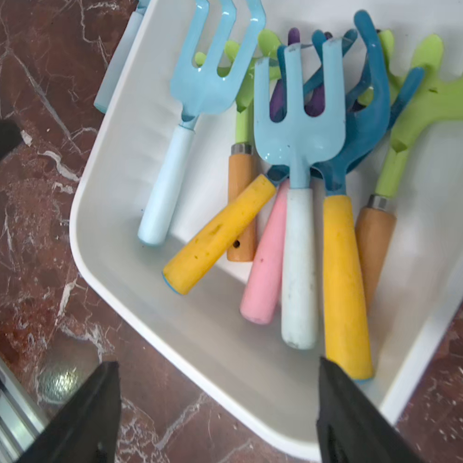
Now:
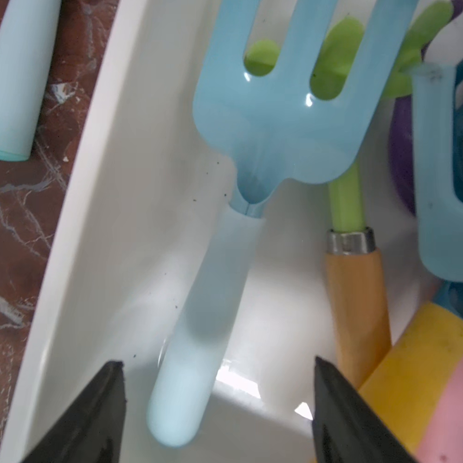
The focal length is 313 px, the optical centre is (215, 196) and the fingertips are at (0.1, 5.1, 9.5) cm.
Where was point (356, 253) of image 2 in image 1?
[239, 154]
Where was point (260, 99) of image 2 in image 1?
[196, 78]
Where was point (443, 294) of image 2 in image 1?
[267, 170]
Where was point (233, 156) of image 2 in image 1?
[182, 104]
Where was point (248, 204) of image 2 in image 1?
[183, 122]
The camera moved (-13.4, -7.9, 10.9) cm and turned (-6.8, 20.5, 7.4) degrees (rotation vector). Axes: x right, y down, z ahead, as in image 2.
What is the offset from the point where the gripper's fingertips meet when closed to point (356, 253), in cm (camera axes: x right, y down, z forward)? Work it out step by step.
Same point in image 1: (239, 154)
Lens distortion: small
With the camera's turn undone = (239, 154) rotated by (6.8, -20.5, -7.4) degrees = (115, 117)
Parallax in x = 115 - 356 = -241 px
Pixels from centre = 115 - 215 = -100 px
Depth = (focal length * move right - pixels from centre * move ahead) / parallax = (313 * (-13.4) - (-100) * 10.9) / (-241) = (-4194.2 - (-1090)) / (-241) = -3104.2 / (-241) = 12.9 cm
Right of the camera ≈ 5.9 cm
Down from the camera ≈ 2.2 cm
Offset = (right, down, depth) - fingertips = (5.9, 2.2, 12.9) - (0.1, 5.1, 9.5) = (5.8, -2.9, 3.4) cm
Would the fingertips close on that exact spot? no
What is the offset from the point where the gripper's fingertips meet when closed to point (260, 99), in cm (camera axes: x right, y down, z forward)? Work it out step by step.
Same point in image 1: (196, 78)
Lens distortion: small
With the camera's turn undone = (196, 78) rotated by (6.8, -20.5, -7.4) degrees = (50, 30)
Parallax in x = 50 - 260 = -210 px
Pixels from centre = 50 - 215 = -165 px
Depth = (focal length * move right - pixels from centre * move ahead) / parallax = (313 * (-13.4) - (-165) * 10.9) / (-210) = (-4194.2 - (-1798.5)) / (-210) = -2395.7 / (-210) = 11.4 cm
Right of the camera ≈ 1.6 cm
Down from the camera ≈ -3.3 cm
Offset = (right, down, depth) - fingertips = (1.6, -3.3, 11.4) - (0.1, 5.1, 9.5) = (1.5, -8.4, 1.9) cm
Would the fingertips close on that exact spot? no
